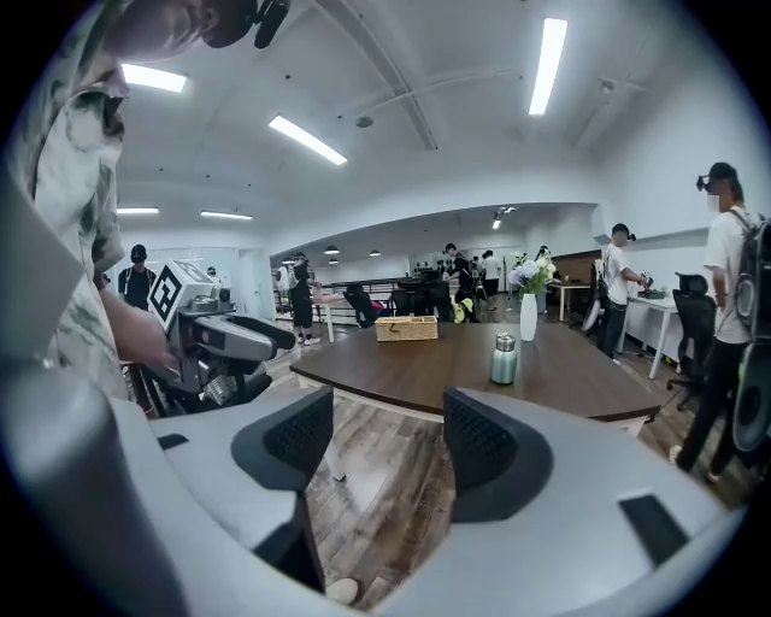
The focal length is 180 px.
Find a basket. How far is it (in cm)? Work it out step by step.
Pixel: (406, 329)
Edges: (376, 329), (436, 327)
Size in pixels = sqrt((436 - 376)^2 + (329 - 327)^2) = 60 px
Actual size ≈ 29.9 cm
Depth = focal length * actual size / size in pixels = 180 * 29.9 / 60 = 89.7 cm
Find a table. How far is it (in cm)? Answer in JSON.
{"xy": [410, 380], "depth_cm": 53.6}
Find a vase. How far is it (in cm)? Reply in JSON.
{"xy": [529, 317], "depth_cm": 68.0}
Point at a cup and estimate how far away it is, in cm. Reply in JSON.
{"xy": [505, 360], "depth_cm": 43.8}
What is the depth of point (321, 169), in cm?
329.4
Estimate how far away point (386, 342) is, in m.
0.87
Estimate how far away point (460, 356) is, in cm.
66.1
